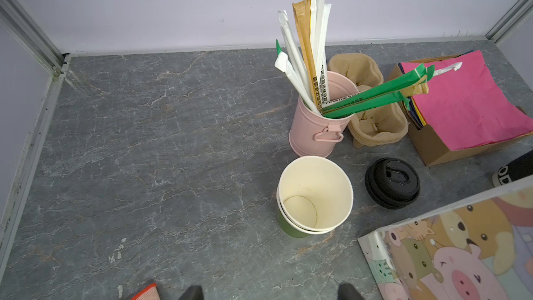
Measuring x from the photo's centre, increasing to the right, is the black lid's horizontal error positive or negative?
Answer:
positive
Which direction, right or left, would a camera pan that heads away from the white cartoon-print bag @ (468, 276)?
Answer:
left
